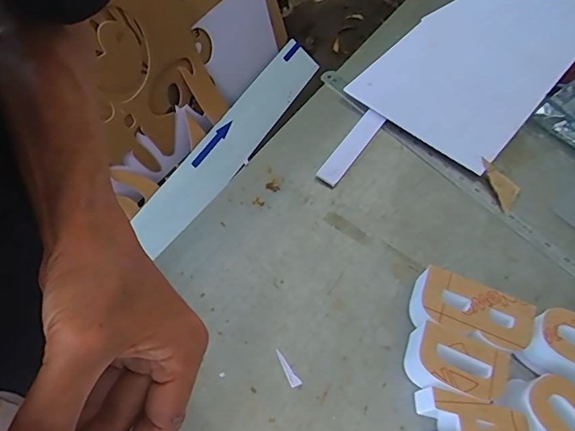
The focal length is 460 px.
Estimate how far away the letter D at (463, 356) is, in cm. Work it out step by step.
Opposite edges: (405, 349), (509, 374)
Physical size: about 10.4 cm
Size in pixels = sqrt((509 - 405)^2 + (374 - 349)^2) = 107 px
Distance from the camera = focal length * physical size / size in pixels = 460 * 10.4 / 107 = 44.7 cm
